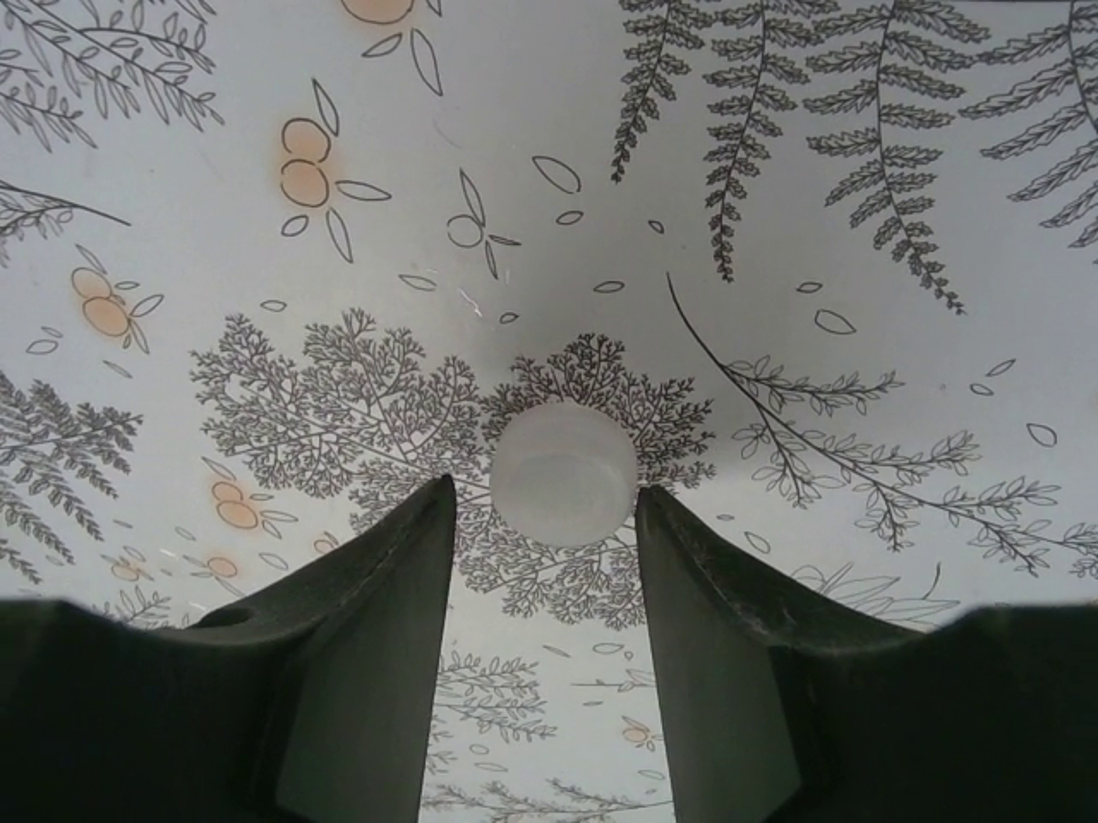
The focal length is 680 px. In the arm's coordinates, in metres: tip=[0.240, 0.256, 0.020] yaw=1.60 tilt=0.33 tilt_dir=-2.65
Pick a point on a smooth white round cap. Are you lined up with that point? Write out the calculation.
Smooth white round cap: at (567, 462)
Where the gripper would land: (544, 495)
Offset right in the image ≈ 0.005 m
Offset up in the image ≈ 0.014 m
Image right, in the arm's axes = (cos(yaw), sin(yaw)) = (cos(1.60), sin(1.60)) = (-0.029, 1.000)
Image up, in the arm's axes = (-sin(yaw), cos(yaw)) = (-1.000, -0.029)
Move = offset right × image right + offset up × image up = 0.005 × (-0.029, 1.000) + 0.014 × (-1.000, -0.029) = (-0.014, 0.005) m
Target = tip + move = (0.240, 0.256) + (-0.014, 0.005) = (0.226, 0.261) m
Length of the move = √((-0.014)² + 0.005²) = 0.015 m
Lined up (within 0.02 m)? 0.015 < 0.02, so yes
